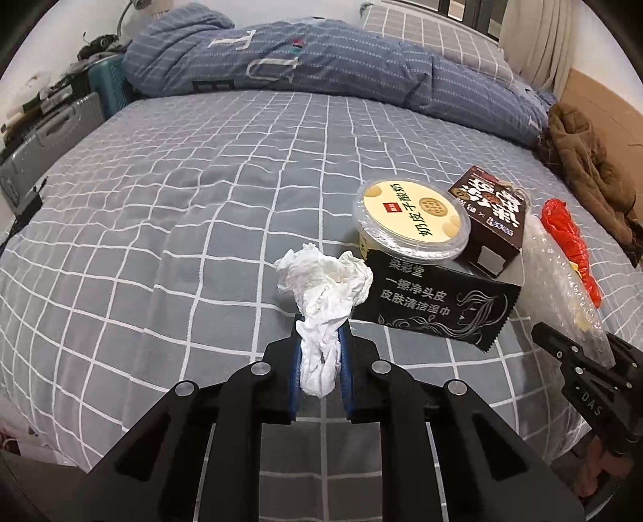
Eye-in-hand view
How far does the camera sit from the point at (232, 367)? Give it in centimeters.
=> 13.6
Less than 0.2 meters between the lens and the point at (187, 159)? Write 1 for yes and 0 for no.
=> 0
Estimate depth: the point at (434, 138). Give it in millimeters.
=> 468
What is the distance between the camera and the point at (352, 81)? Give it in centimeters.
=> 54.5
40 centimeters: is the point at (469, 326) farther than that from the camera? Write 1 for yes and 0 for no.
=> 0
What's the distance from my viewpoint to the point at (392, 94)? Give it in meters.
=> 0.569
